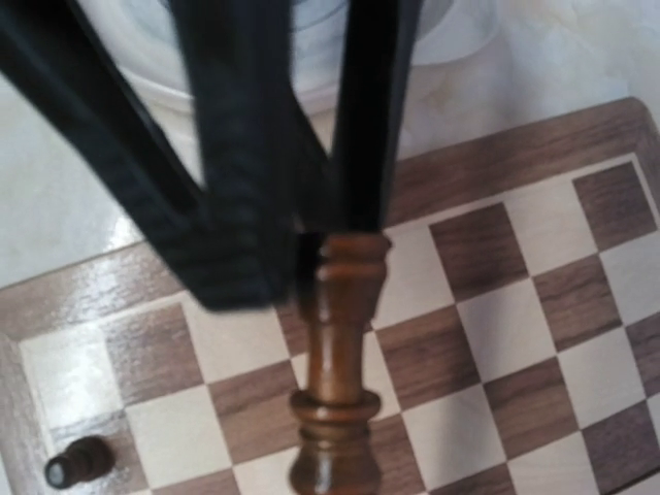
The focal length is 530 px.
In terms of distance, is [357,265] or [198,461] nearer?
[357,265]

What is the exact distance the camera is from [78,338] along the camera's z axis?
0.18 meters

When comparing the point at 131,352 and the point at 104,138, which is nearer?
the point at 104,138

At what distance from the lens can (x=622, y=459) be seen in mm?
175

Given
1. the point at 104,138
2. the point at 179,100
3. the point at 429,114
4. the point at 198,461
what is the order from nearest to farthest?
the point at 104,138
the point at 198,461
the point at 179,100
the point at 429,114

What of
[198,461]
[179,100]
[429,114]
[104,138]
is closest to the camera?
[104,138]

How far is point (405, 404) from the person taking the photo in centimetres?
17.6

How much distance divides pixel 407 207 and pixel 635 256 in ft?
0.31

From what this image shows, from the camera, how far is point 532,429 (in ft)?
0.58

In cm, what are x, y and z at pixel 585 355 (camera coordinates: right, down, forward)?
(9.6, 4.0, 18.1)

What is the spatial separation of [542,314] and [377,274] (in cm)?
12.5

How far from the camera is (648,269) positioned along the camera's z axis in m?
0.19

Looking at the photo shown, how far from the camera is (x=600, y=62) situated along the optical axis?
228mm

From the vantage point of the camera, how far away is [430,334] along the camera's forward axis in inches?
7.12

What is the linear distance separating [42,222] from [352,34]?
0.17m

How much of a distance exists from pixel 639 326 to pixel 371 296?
6.04 inches

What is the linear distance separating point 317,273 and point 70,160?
0.17 m

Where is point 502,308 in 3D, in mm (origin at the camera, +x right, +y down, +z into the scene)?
(64, 22, 183)

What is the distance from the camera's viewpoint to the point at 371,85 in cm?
9.3

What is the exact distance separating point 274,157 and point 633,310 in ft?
0.58

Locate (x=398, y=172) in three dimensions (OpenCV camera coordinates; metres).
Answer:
(0.027, -0.027, 0.190)

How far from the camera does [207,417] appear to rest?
17.4 cm

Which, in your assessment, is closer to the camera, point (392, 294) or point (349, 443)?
point (349, 443)
